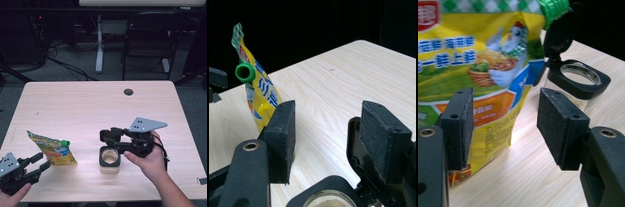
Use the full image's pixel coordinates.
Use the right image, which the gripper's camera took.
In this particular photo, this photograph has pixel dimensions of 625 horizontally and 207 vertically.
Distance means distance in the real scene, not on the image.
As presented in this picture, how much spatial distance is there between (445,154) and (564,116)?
0.051 m

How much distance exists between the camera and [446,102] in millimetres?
110

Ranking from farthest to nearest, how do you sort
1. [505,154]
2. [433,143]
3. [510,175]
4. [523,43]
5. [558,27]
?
[558,27] > [505,154] > [510,175] > [523,43] > [433,143]

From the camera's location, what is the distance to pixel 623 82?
48.2 cm

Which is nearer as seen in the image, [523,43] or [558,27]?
[523,43]

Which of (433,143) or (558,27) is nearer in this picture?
(433,143)

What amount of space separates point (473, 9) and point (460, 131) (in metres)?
0.072

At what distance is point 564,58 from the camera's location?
527 mm

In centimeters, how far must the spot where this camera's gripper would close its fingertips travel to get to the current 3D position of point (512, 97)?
5.0

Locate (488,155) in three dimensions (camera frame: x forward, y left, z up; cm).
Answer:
(19.3, 3.5, -5.5)

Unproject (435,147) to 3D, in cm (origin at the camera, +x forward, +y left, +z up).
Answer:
(6.0, 2.9, -1.5)

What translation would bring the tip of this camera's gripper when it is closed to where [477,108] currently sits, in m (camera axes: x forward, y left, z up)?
(0.025, 0.026, -0.001)

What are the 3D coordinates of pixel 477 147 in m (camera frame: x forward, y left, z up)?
(0.168, 0.041, -0.041)

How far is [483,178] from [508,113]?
9.9 cm

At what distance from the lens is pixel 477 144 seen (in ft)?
0.544

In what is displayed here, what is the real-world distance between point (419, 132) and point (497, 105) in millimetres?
87

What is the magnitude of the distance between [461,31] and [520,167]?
0.610 feet

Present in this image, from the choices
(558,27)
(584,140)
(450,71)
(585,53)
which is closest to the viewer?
(584,140)

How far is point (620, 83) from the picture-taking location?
476 millimetres

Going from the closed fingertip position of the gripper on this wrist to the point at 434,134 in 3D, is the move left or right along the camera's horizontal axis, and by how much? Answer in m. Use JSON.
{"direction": "left", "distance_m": 0.026}

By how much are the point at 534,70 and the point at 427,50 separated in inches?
3.74

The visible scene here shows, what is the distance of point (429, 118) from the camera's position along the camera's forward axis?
0.358 feet

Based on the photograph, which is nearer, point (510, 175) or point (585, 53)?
point (510, 175)

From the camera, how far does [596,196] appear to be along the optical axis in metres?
0.069

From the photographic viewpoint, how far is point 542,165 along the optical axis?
25.2cm

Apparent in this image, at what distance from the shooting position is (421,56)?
0.325 ft

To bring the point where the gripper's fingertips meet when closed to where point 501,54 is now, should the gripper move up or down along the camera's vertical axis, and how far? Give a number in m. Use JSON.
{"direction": "up", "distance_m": 0.037}
